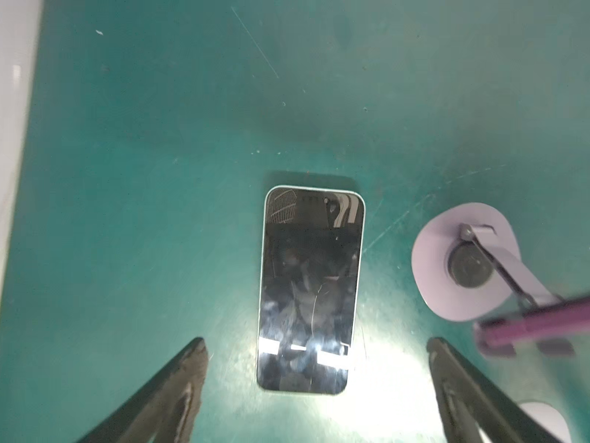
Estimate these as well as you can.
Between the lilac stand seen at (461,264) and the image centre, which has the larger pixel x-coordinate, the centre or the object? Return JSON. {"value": "the object"}
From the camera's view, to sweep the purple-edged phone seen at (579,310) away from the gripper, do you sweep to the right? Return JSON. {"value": "yes"}
